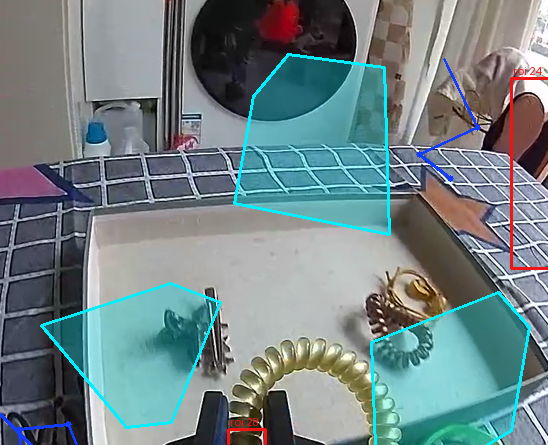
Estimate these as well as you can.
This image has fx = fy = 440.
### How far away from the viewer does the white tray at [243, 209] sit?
36.2 cm.

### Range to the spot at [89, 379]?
20.9 cm.

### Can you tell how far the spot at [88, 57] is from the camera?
117.4 cm.

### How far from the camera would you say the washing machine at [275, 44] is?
125.6 cm.

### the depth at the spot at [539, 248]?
43.9 cm.

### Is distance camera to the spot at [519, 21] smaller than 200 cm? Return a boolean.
True

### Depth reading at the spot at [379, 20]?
134.4 cm.

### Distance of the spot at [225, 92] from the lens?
131.1 cm.

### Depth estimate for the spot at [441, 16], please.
147.7 cm.

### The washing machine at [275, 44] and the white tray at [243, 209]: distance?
103.7 cm.

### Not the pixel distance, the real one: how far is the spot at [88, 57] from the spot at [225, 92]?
42.5 cm.

